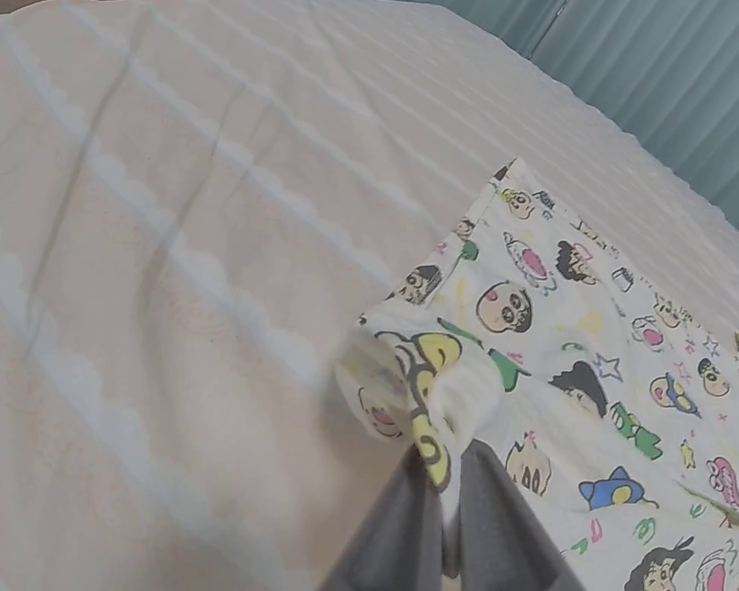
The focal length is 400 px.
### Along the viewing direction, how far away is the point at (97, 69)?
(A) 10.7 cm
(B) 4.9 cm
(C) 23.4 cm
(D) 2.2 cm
(C)

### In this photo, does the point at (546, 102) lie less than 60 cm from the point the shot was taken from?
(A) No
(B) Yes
(A)

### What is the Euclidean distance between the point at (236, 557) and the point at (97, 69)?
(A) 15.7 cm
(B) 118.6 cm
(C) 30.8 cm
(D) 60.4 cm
(C)

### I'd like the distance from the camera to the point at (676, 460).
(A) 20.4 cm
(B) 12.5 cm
(A)

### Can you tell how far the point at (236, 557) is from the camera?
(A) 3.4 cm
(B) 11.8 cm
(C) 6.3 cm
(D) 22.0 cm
(B)

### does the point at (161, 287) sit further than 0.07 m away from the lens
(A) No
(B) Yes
(B)

